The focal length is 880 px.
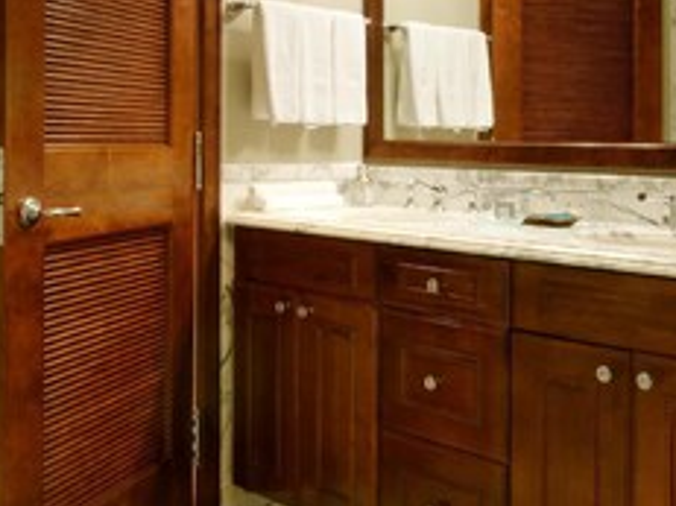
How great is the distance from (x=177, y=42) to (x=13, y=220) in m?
0.76

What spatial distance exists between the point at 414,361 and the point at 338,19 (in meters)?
1.17

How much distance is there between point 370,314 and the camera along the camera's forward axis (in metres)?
2.25

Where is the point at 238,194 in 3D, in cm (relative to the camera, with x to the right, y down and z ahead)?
(-30, -19, 269)

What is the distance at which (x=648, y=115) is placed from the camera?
2.26m

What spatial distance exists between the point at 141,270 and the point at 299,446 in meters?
0.65

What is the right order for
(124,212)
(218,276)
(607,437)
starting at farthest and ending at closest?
(218,276)
(124,212)
(607,437)

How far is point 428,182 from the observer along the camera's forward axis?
281cm

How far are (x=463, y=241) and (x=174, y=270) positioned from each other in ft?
2.88

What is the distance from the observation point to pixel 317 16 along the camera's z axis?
2.69 metres

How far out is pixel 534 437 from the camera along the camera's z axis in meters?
1.89

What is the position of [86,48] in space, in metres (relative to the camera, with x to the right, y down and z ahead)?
(-0.59, -0.49, 2.06)

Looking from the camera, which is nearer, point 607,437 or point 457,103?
point 607,437

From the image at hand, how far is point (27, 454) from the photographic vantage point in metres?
1.95

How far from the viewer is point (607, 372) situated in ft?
5.72

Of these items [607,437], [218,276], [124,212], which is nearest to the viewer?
[607,437]

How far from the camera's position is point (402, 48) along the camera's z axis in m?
2.83

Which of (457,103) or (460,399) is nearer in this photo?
(460,399)

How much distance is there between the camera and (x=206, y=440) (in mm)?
2657

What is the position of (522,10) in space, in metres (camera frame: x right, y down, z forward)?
(0.55, -0.72, 2.51)

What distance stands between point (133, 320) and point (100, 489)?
40 cm

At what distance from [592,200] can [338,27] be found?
97 centimetres

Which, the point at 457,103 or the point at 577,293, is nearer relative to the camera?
the point at 577,293
